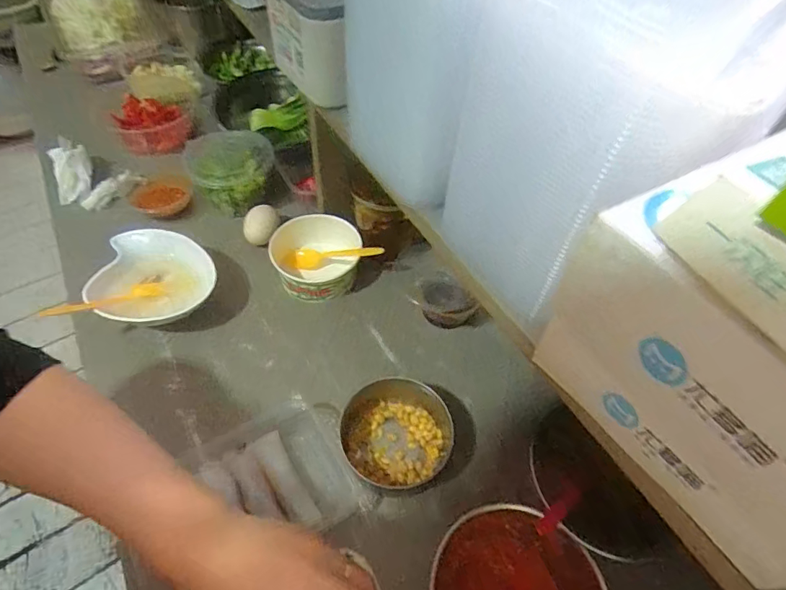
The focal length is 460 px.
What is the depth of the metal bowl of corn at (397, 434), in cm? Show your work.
Opposite edges: (339, 434), (455, 434)
Actual span ~ 10.7 cm
Apparent span = 455 - 339 = 116 px
Depth = focal length * actual span / apparent span = 460 * 10.7 / 116 = 42.4 cm
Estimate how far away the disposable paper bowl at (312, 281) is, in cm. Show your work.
Opposite edges: (267, 245), (362, 245)
Actual span ~ 11.1 cm
Apparent span = 362 - 267 = 95 px
Depth = focal length * actual span / apparent span = 460 * 11.1 / 95 = 53.7 cm
